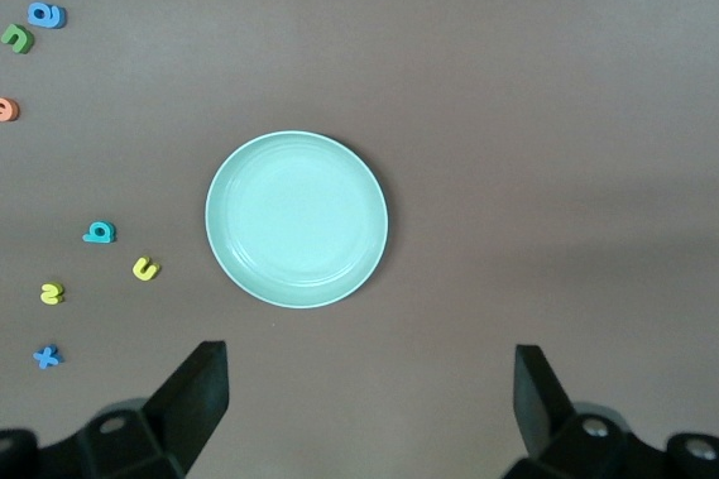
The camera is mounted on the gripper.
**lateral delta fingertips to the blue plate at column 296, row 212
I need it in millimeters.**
Left by 110 mm

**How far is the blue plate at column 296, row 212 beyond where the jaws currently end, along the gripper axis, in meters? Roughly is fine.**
0.39 m

